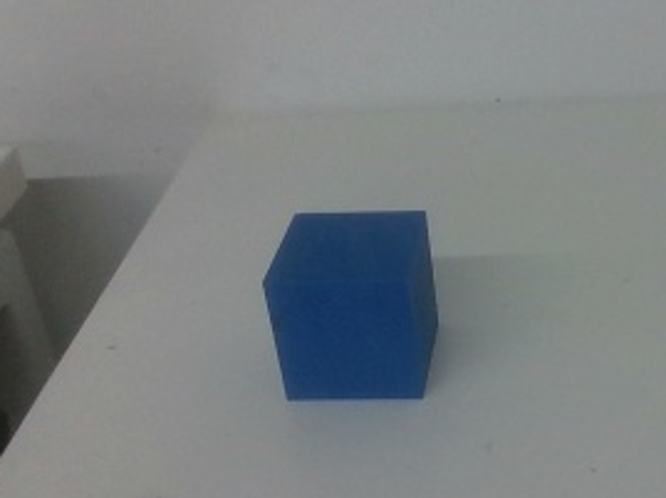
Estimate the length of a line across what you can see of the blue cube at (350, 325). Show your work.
Real size ≈ 6.6 cm
Edges: (348, 214), (352, 397)
Size in the image = √((352 − 348)² + (397 − 214)²) = 183 px
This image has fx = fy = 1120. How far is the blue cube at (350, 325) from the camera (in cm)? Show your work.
Distance = focal length × real size / size in the image = 1120 × 6.6 / 183 = 40.4 cm
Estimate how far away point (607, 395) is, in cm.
39.1
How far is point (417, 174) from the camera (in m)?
0.56
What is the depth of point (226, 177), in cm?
57.7
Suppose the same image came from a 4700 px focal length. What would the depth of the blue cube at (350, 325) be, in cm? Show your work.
Distance = focal length × real size / size in the image = 4700 × 6.6 / 183 = 169.5 cm
